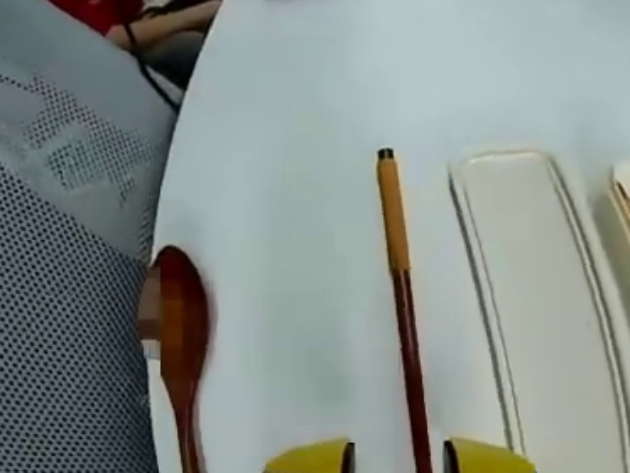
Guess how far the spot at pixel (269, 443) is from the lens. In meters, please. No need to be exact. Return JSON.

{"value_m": 0.13}

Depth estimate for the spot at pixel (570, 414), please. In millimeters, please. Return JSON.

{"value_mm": 100}

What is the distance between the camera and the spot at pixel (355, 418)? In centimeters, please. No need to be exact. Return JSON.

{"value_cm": 13}

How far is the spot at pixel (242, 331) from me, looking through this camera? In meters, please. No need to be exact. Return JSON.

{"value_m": 0.15}

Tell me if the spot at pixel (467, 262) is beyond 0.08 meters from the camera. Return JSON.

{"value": true}

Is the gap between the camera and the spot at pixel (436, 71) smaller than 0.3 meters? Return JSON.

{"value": true}

